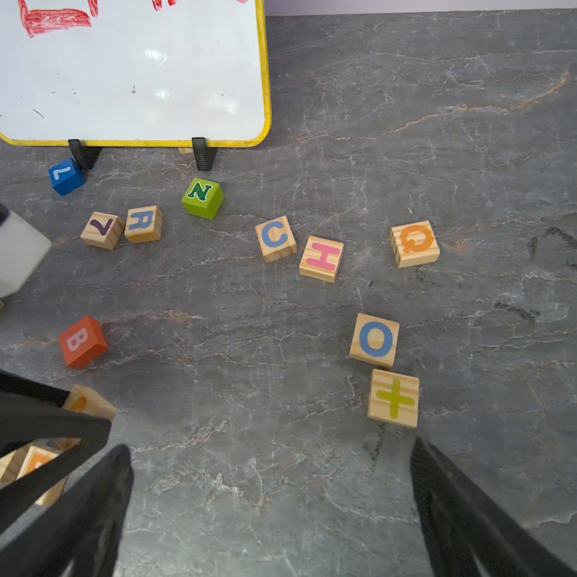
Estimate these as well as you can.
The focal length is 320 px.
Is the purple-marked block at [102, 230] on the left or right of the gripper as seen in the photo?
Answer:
left
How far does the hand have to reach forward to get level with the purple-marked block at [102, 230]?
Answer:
roughly 239 millimetres
